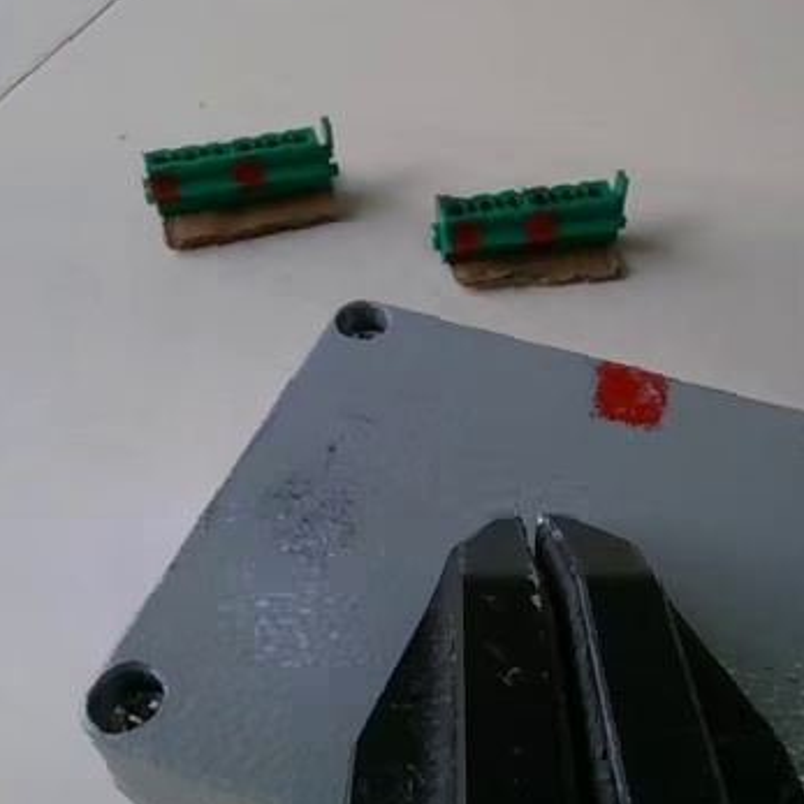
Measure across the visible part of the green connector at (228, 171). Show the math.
True size ≈ 4.6 cm
Opposite edges: (143, 188), (332, 151)
Apparent size = √((332 − 143)² + (188 − 151)²) = 193 px
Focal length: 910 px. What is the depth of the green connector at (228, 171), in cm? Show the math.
Distance = focal length × true size ÷ apparent size = 910 × 4.6 ÷ 193 = 21.7 cm
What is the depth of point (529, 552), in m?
0.092
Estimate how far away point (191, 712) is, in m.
0.095
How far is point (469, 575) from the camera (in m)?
0.085
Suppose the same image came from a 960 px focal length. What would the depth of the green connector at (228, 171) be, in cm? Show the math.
Distance = focal length × true size ÷ apparent size = 960 × 4.6 ÷ 193 = 22.9 cm
